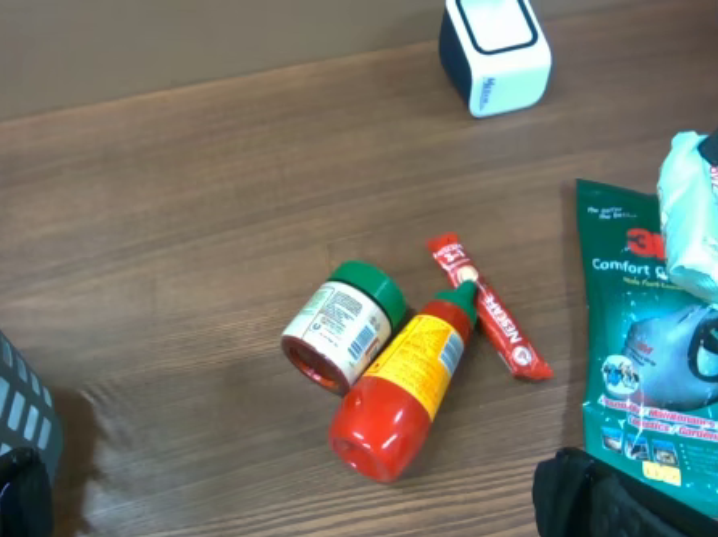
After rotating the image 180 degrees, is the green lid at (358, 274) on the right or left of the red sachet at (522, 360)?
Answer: right
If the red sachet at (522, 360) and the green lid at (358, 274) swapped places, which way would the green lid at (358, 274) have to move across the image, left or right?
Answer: right
